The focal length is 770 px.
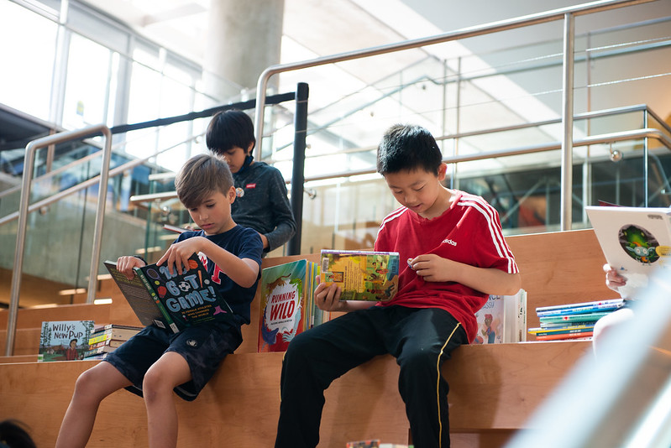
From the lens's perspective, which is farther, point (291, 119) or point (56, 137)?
point (291, 119)

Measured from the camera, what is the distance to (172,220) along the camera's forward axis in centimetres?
455

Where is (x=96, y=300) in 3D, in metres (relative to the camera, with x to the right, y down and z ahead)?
(-1.41, 0.45, 4.52)

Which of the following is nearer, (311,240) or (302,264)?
(302,264)

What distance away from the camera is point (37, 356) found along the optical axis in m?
3.11

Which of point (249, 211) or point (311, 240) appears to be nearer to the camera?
point (249, 211)

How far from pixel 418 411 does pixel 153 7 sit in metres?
9.08

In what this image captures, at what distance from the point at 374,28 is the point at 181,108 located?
4.20 metres

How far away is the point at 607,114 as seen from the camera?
3.81 meters

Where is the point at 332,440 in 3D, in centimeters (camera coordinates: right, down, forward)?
(-1, 58, 207)

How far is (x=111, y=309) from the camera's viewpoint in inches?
122

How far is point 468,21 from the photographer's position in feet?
28.6

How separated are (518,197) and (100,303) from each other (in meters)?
3.84

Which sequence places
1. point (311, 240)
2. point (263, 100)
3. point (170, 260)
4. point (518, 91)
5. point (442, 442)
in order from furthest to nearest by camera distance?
point (518, 91) → point (311, 240) → point (263, 100) → point (170, 260) → point (442, 442)

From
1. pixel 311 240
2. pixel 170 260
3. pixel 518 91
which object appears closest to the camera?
pixel 170 260

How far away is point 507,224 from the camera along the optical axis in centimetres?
649

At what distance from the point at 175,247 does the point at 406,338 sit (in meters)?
0.71

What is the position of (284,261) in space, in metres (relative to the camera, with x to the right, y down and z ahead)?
(-0.20, 0.14, 2.93)

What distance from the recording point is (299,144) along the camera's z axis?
3445 mm

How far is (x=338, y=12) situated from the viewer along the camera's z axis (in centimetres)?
943

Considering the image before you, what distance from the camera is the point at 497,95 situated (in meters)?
8.48

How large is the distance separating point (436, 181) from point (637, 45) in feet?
11.8

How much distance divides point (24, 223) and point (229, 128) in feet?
4.27
